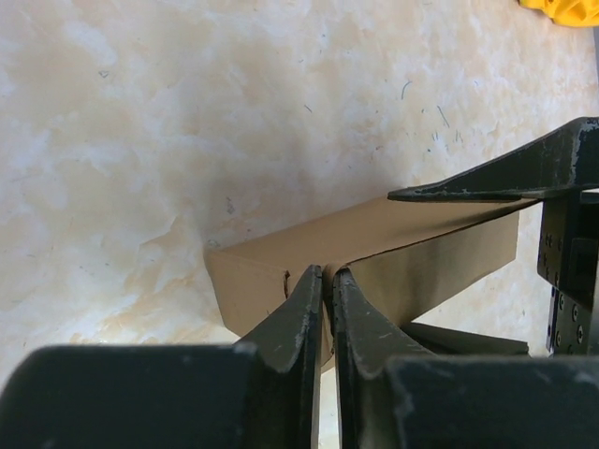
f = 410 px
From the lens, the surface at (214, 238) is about 25 centimetres away.
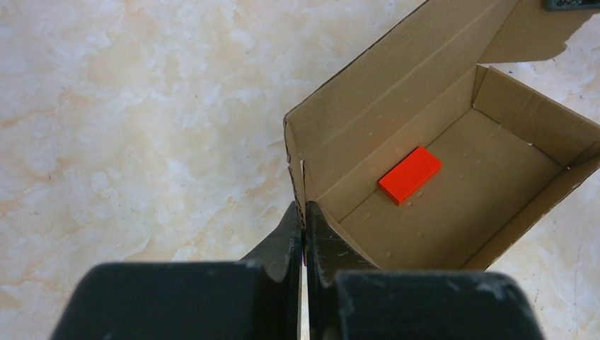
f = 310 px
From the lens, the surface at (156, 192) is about 26 centimetres away.
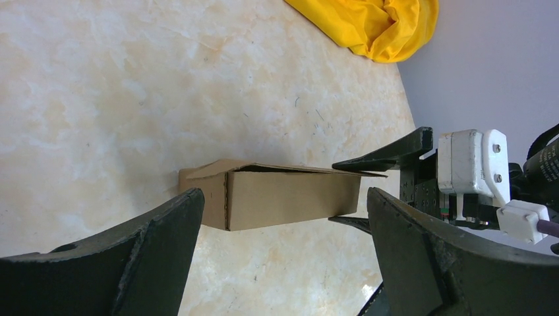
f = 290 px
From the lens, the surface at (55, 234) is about 23 centimetres away.
